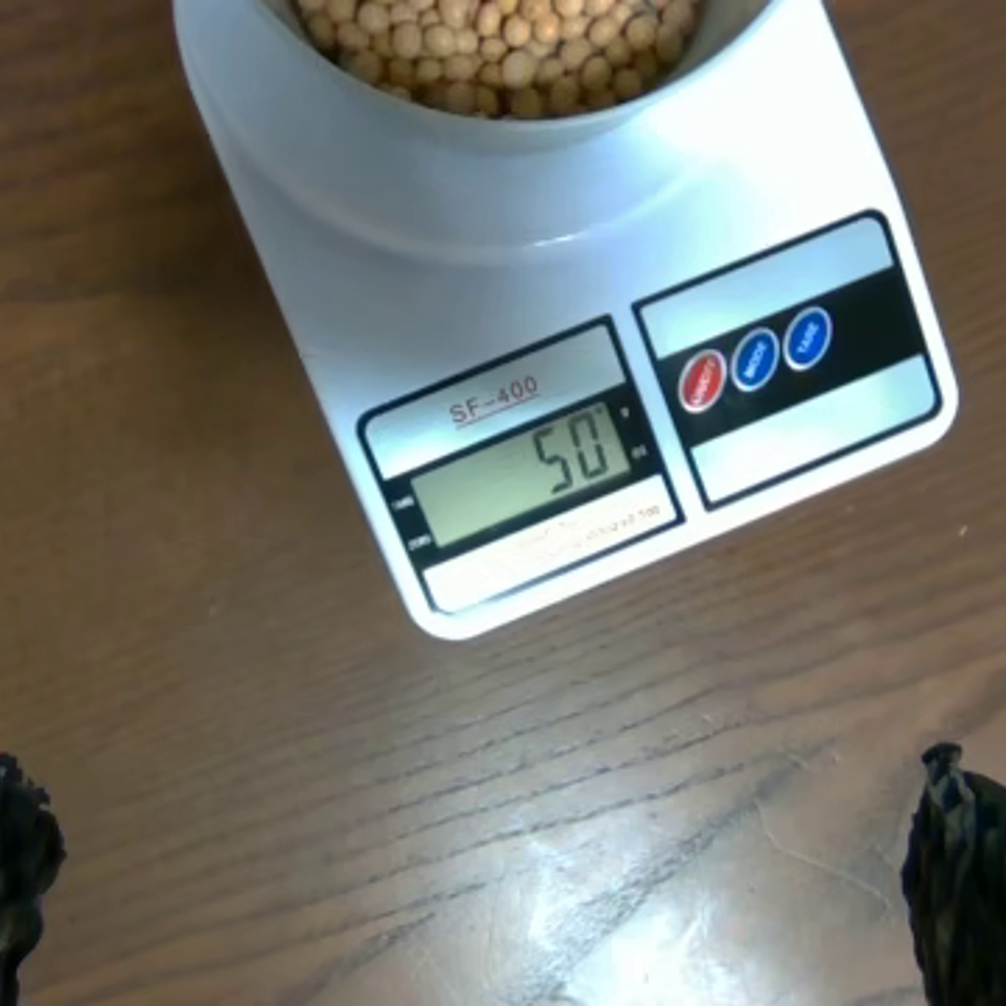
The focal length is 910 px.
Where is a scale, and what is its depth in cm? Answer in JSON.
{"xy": [610, 319], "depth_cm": 22.2}
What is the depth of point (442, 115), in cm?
17.9
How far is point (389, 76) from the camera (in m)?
0.192
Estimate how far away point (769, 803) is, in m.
0.245
